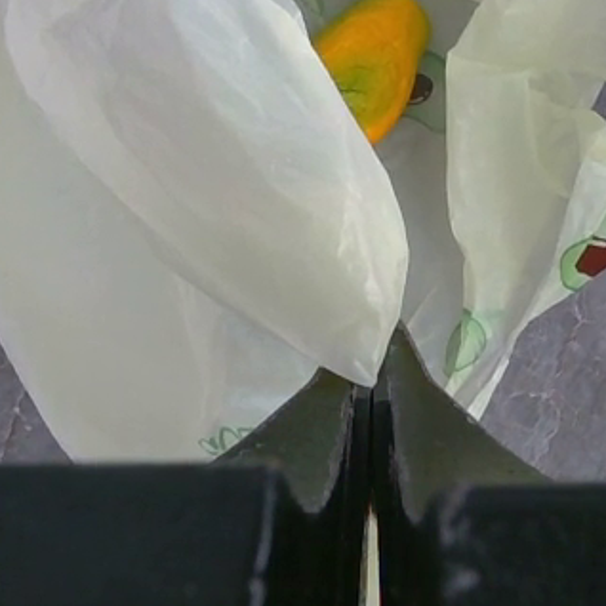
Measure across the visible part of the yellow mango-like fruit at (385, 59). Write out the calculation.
True size ≈ 5.3 cm
Edges: (351, 7), (409, 95)
Size in pixels = √((409 - 351)² + (95 - 7)²) = 105 px
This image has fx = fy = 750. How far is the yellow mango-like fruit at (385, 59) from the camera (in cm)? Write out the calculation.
Distance from the camera = focal length × true size / size in pixels = 750 × 5.3 / 105 = 37.9 cm
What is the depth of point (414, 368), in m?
0.12
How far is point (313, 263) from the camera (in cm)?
11.7
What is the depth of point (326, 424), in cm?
9.3
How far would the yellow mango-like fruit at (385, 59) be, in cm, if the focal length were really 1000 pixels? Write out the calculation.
Distance from the camera = focal length × true size / size in pixels = 1000 × 5.3 / 105 = 50.5 cm
